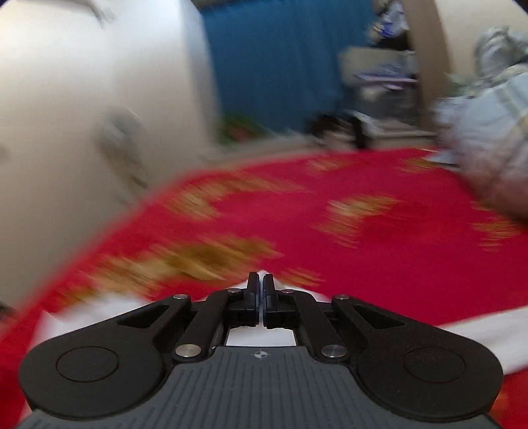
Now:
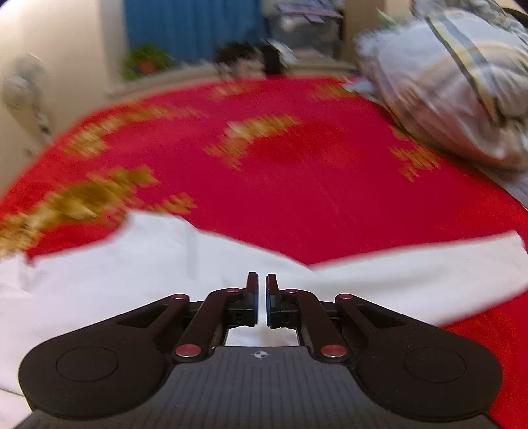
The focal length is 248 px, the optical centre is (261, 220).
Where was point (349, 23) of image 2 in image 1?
[424, 88]
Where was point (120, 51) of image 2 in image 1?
[213, 116]
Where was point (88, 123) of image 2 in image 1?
[189, 184]
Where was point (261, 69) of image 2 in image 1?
[348, 141]
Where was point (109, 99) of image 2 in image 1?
[205, 162]
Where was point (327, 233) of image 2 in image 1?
[424, 303]
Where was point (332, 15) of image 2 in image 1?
[407, 80]
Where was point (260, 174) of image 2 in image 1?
[367, 252]
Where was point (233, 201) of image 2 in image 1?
[347, 276]
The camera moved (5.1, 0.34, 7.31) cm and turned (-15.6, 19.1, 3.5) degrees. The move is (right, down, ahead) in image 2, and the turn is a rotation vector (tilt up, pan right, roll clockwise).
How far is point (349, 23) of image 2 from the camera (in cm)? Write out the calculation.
Match in image 1: (424, 88)
Lens distortion: too large to triangulate
Estimated depth ≈ 137.2 cm
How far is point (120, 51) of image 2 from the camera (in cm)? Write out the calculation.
Match in image 1: (213, 116)
Lens distortion: too large to triangulate
Estimated depth ≈ 148.8 cm
